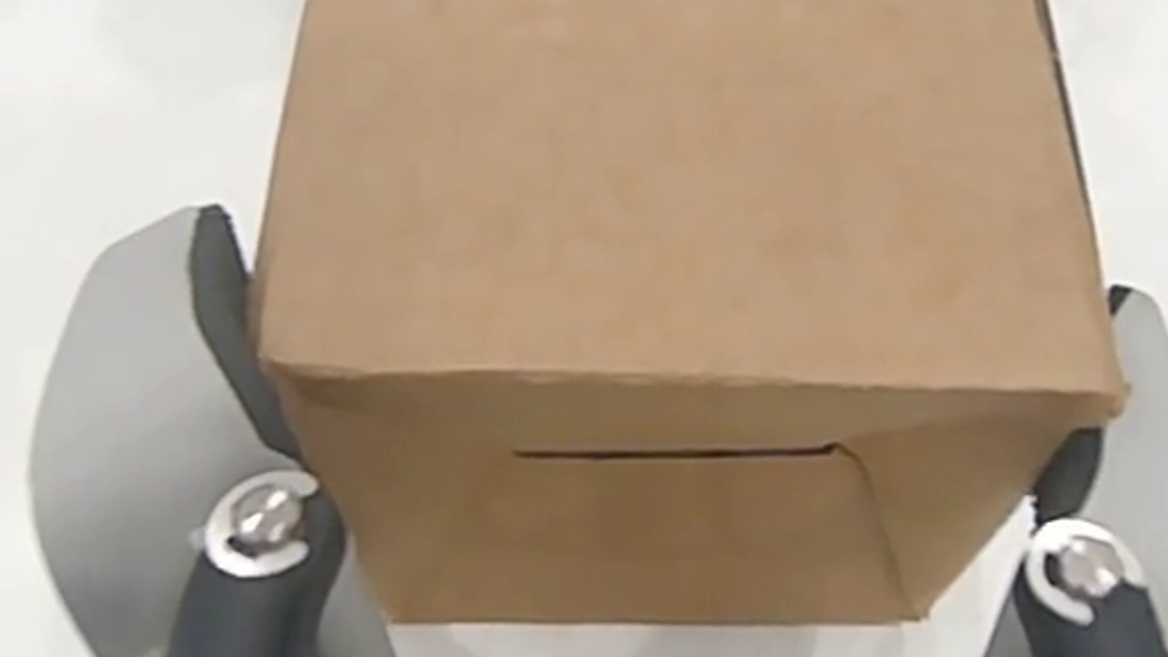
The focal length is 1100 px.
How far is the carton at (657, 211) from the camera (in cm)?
10.3
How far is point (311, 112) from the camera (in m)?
0.11
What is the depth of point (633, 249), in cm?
9.7
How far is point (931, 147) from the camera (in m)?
0.11
